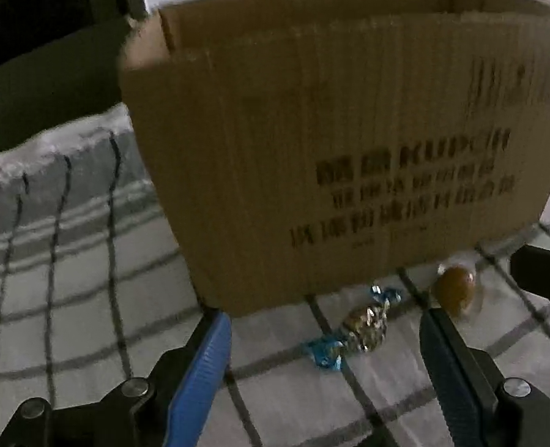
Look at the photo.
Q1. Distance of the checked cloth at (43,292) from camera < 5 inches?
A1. No.

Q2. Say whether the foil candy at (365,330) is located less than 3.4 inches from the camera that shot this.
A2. No.

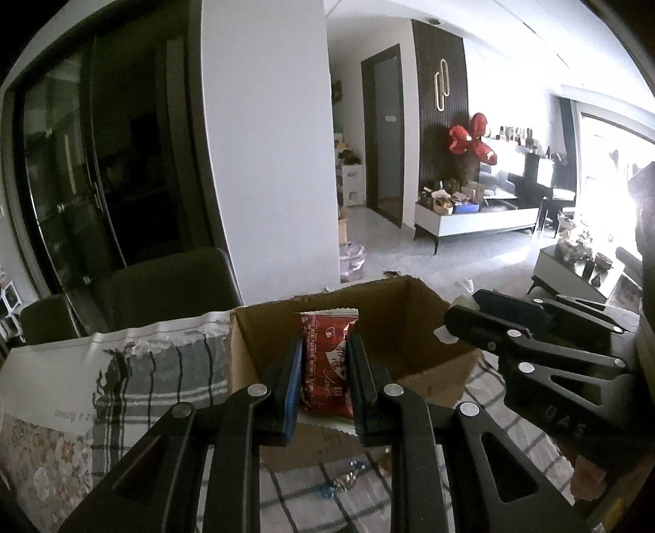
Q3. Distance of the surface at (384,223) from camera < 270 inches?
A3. Yes.

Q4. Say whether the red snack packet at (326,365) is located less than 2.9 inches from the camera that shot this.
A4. No.

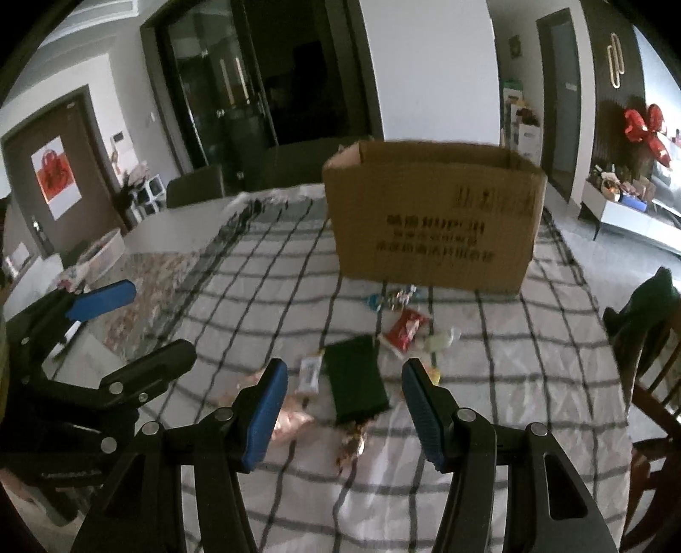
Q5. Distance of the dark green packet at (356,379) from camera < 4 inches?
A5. No.

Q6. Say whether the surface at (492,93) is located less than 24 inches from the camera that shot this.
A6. No.

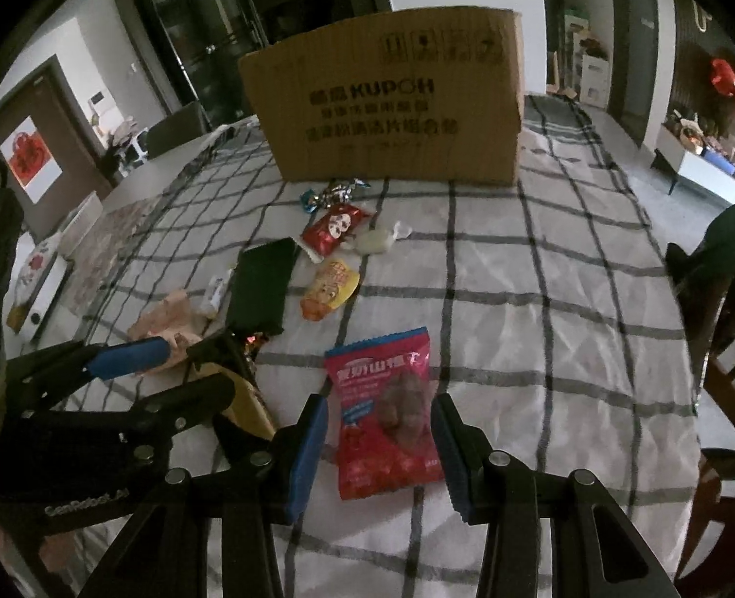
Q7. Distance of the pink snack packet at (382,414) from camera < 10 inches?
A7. Yes.

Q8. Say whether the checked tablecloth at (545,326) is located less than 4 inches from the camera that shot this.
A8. No.

